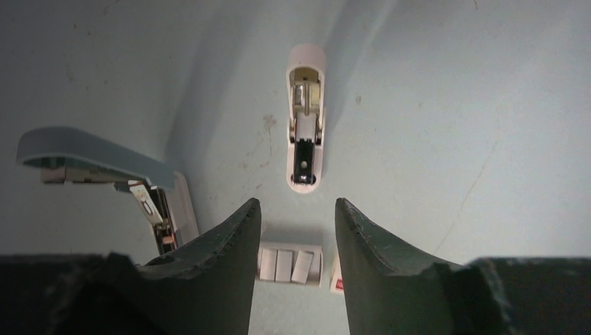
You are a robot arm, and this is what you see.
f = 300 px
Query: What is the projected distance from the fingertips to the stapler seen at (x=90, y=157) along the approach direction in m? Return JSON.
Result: {"result_m": 0.019}
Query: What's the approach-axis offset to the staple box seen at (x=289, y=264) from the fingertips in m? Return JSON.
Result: {"result_m": 0.012}
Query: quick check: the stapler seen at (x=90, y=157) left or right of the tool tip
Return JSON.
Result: {"result": "left"}
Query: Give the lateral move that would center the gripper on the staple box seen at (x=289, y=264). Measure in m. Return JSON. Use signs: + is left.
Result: {"left_m": 0.006}
